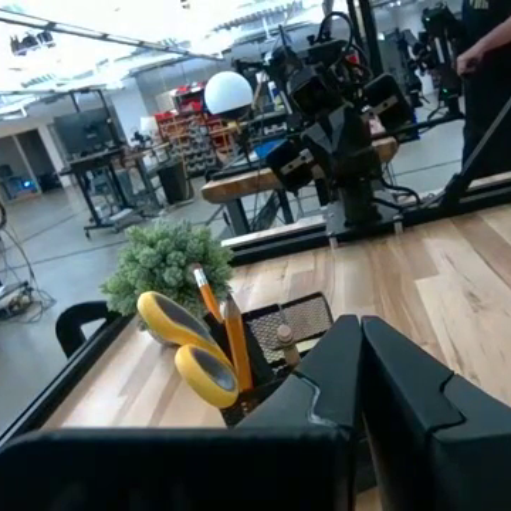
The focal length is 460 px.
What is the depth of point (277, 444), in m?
0.04
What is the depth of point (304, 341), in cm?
47.9
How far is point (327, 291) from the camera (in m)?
0.60
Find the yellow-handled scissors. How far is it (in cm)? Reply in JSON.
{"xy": [200, 359], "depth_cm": 21.6}
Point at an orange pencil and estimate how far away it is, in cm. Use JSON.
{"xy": [206, 293], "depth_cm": 34.9}
